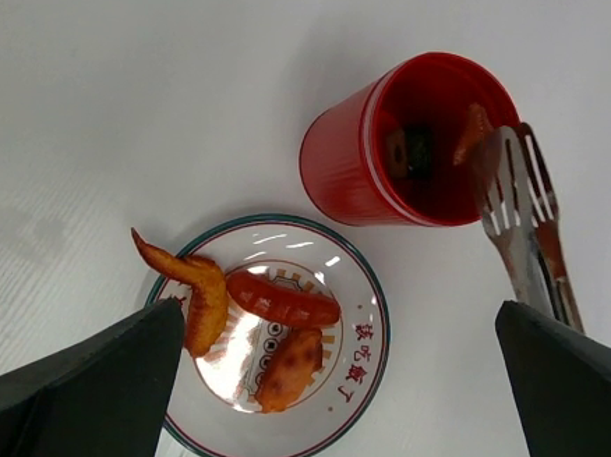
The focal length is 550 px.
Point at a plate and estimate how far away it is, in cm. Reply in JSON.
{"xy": [214, 415], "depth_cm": 42.2}
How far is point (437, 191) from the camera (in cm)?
42.3
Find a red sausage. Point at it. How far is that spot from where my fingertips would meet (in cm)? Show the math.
Where the fingertips would meet: at (343, 313), depth: about 14.9 cm
Red sausage: at (297, 308), depth: about 42.3 cm
Forward = object depth - fingertip depth = 42.3 - 14.9 = 27.4 cm
Right of the fingertips: about -3.9 cm
Down from the fingertips: about 3.1 cm
Total distance = sqrt(forward^2 + right^2 + down^2) = sqrt(27.4^2 + (-3.9)^2 + 3.1^2) = 27.8 cm
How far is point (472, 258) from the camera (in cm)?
51.2
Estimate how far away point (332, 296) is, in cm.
45.5
